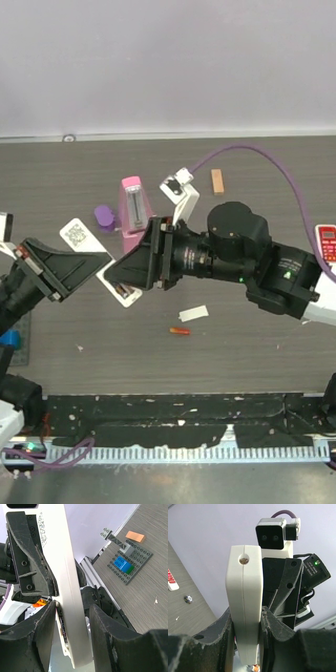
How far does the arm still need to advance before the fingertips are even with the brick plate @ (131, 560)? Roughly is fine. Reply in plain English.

It's 32 centimetres.

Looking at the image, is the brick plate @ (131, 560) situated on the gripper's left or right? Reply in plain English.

Right, I think.

